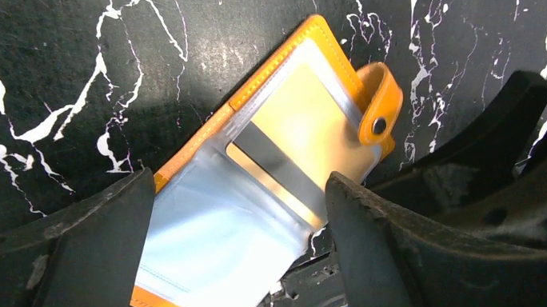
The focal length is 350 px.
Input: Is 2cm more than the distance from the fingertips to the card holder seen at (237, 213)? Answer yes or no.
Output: No.
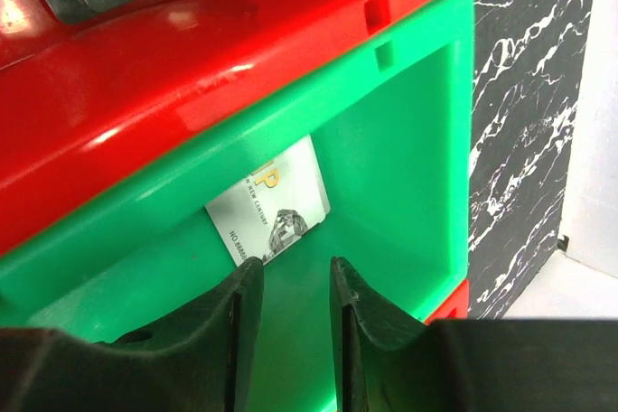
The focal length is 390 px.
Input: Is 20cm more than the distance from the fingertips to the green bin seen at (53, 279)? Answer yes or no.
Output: Yes.
